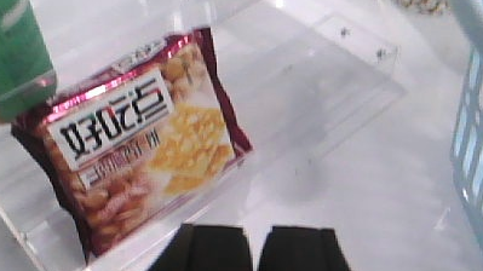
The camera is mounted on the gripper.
Operator: Estimate the distance from the camera to the snack bag at (133, 139).
Robot: 38.7 centimetres
Operator: What's the actual width across the snack bag at (133, 139)?
Robot: 13.4 centimetres
